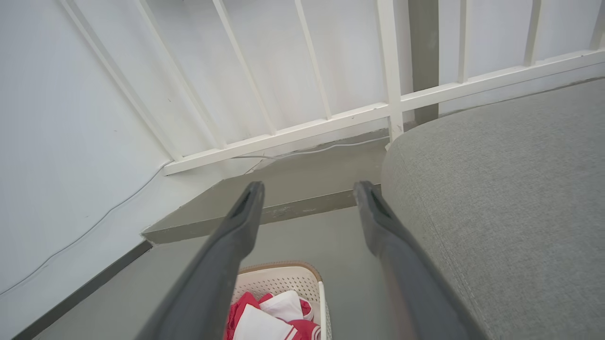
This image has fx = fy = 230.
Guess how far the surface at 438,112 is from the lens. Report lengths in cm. 90.0
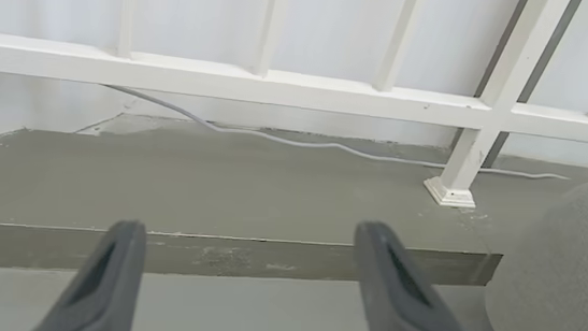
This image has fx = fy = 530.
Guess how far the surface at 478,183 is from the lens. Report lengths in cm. 106.4
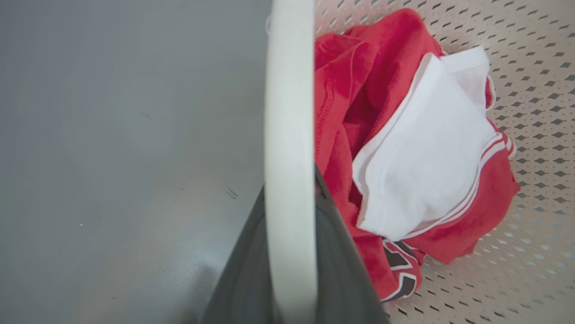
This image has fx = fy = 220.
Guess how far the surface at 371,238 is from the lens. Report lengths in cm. 12.8
